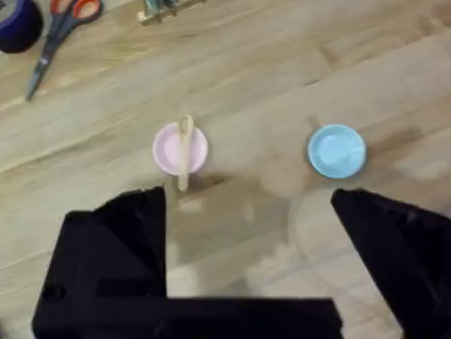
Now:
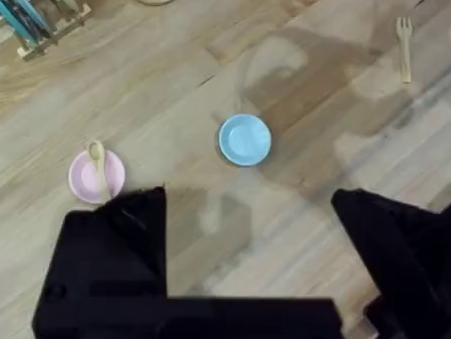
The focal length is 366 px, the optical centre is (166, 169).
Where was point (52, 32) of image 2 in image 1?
[175, 3]
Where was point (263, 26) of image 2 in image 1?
[389, 39]
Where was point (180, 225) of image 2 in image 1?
[247, 218]
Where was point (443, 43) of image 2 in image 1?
out of view
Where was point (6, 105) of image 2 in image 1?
[115, 62]
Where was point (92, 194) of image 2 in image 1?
[171, 166]
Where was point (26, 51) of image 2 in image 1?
[145, 16]
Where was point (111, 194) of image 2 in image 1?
[188, 170]
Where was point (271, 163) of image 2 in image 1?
[359, 181]
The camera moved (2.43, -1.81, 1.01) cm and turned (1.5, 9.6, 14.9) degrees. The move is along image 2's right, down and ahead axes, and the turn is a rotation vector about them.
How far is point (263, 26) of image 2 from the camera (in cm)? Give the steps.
Match in image 1: (389, 39)
Lens distortion: small
With the camera's turn undone = (389, 39) rotated by (-1.5, -9.6, -14.9) degrees = (276, 18)
Disparity in x = 276 - 263 = 13 px
Pixels from centre = 276 - 166 = 110 px
Depth = (focal length × move right - pixels from centre × move ahead) / disparity = (366 × 2.43 - 110 × 1.01) / 13 = (889.38 - 111.1) / 13 = 778.28 / 13 = 59.9 cm
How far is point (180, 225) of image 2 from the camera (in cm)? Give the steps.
Match in image 1: (247, 218)
Lens distortion: small
With the camera's turn undone = (247, 218) rotated by (-1.5, -9.6, -14.9) degrees = (196, 212)
Disparity in x = 196 - 180 = 16 px
Pixels from centre = 196 - 166 = 30 px
Depth = (focal length × move right - pixels from centre × move ahead) / disparity = (366 × 2.43 - 30 × 1.01) / 16 = (889.38 - 30.3) / 16 = 859.08 / 16 = 53.7 cm
